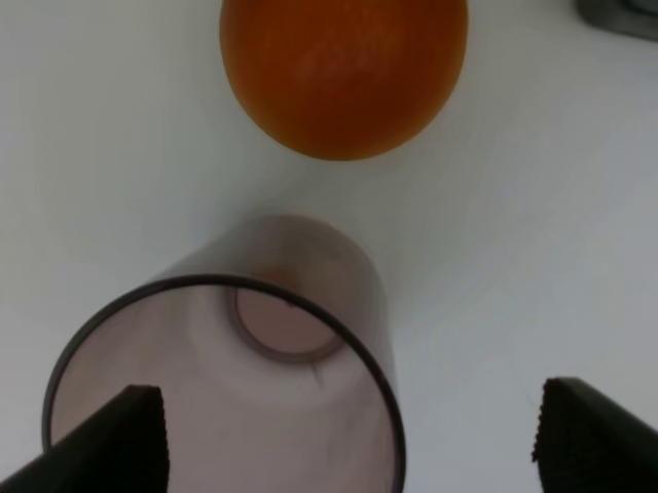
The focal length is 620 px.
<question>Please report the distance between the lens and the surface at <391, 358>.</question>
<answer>238 mm</answer>
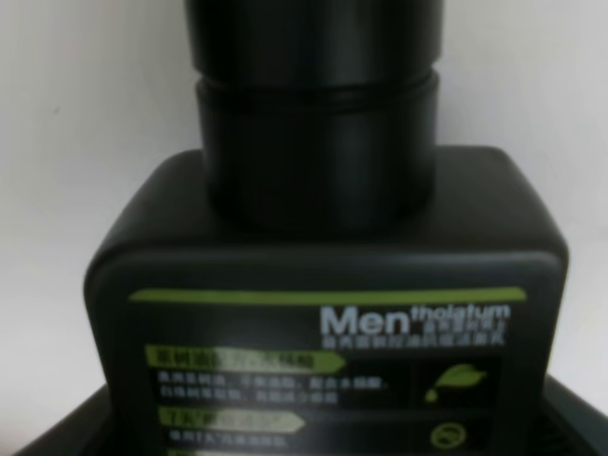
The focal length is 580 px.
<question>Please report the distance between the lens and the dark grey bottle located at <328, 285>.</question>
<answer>75 mm</answer>
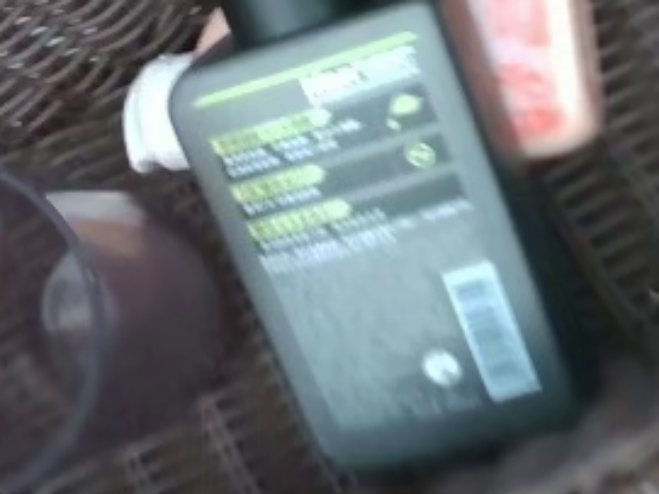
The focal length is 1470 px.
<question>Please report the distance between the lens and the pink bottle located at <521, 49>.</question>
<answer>346 mm</answer>
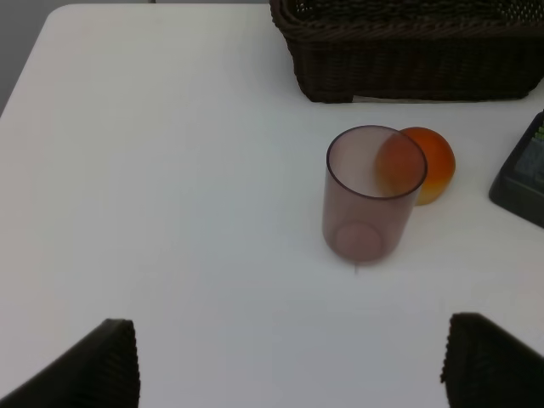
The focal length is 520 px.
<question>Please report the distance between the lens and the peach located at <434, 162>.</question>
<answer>439 mm</answer>
